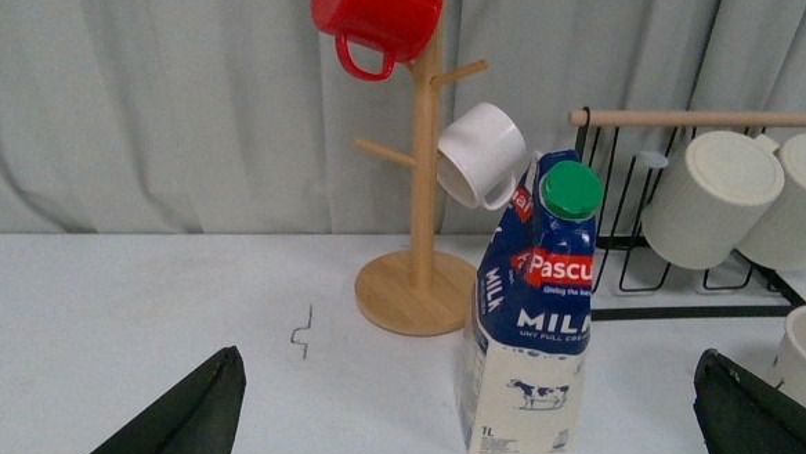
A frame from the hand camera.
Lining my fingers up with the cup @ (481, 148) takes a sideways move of 5.3 cm to the right.
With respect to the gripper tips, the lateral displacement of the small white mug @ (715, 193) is 22.3 cm to the right.
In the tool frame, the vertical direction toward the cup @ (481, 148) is down.
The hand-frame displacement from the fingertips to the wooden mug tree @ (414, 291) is 0.4 cm to the left, 23.5 cm down and 34.8 cm forward.
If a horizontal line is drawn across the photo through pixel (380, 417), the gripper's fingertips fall above it.
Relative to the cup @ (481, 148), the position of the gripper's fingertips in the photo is lower.
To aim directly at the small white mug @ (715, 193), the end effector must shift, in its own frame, down.
